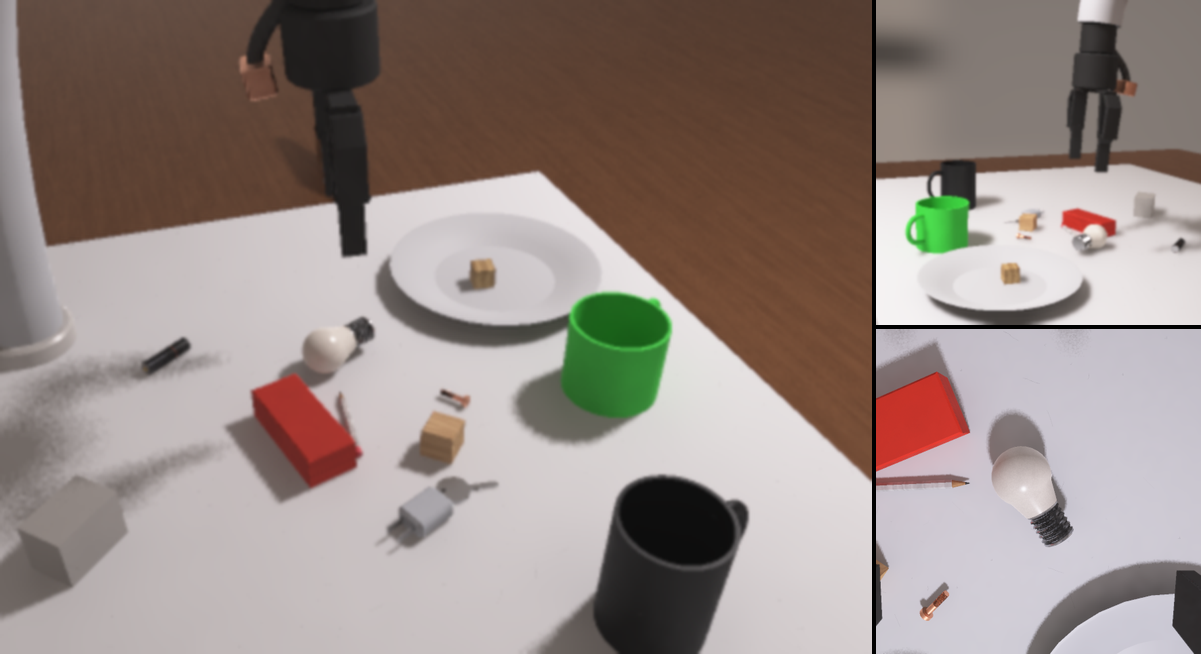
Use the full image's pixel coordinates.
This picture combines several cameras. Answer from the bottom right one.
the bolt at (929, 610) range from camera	0.284 m
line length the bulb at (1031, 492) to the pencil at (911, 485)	0.100 m
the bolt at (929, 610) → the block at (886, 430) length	0.149 m
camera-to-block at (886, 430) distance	0.235 m
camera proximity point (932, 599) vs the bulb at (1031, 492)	the bulb at (1031, 492)
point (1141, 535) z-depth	0.284 m
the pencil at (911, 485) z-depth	0.268 m
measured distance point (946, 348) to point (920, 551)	0.161 m
